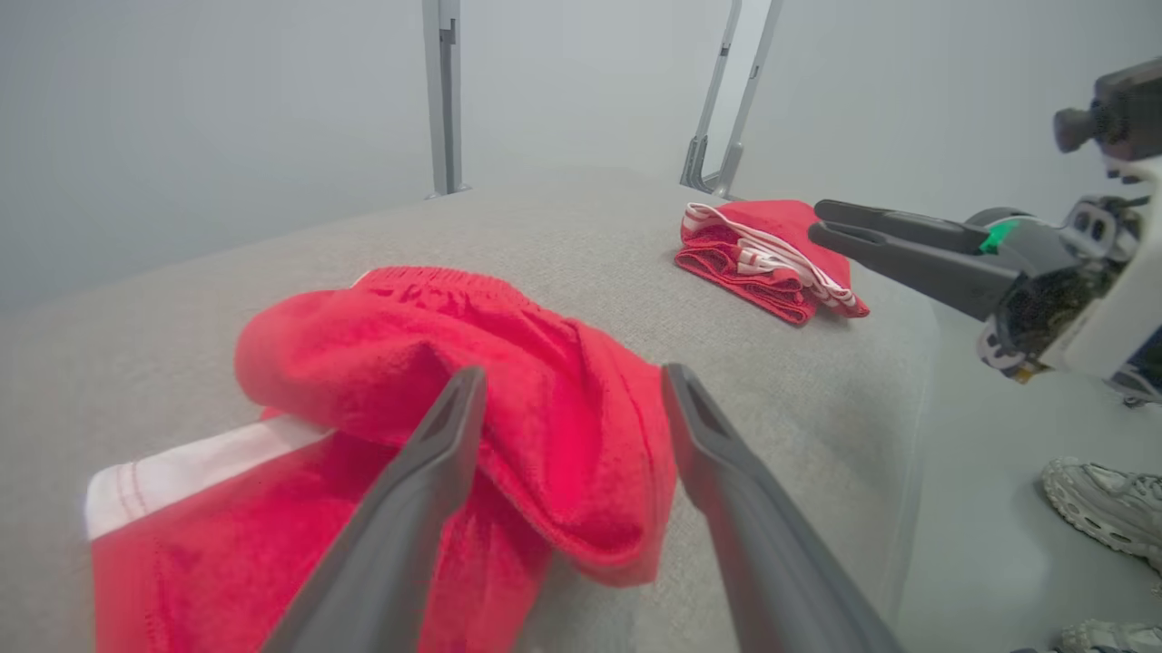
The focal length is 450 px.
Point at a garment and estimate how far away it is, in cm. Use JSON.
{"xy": [748, 250], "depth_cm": 36.5}
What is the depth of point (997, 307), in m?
0.181
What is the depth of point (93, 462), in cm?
17.4
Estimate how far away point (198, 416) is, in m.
0.198
